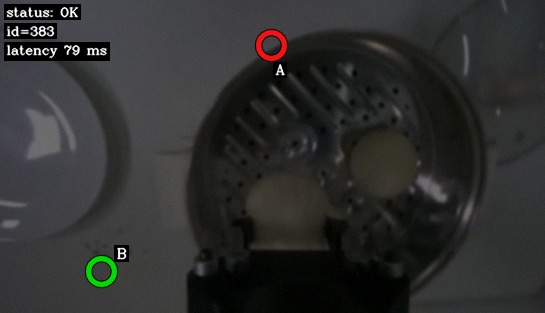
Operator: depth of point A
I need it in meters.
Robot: 0.43 m
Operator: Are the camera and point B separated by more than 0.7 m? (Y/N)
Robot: N
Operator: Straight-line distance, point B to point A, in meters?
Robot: 0.49 m
